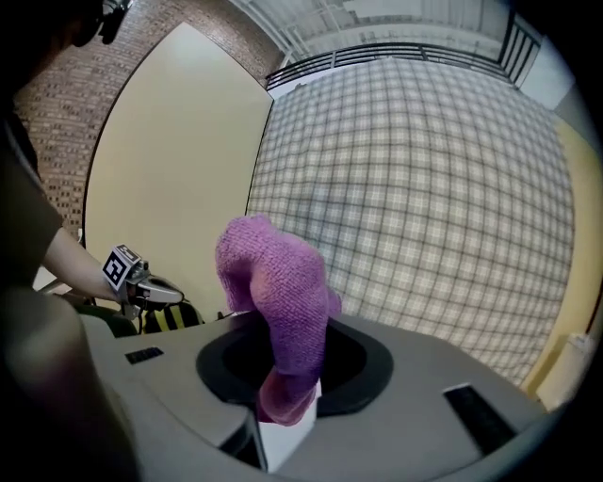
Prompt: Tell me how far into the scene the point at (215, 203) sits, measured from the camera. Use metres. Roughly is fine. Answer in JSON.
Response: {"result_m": 0.77}

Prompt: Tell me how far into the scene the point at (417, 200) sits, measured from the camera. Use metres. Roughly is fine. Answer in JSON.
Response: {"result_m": 0.41}

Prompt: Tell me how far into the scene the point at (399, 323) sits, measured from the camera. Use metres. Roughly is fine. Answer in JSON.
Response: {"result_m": 0.42}

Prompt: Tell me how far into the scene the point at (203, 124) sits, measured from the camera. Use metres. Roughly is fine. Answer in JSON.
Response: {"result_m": 0.55}

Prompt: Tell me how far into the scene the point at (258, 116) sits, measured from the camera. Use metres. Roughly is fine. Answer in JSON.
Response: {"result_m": 0.81}

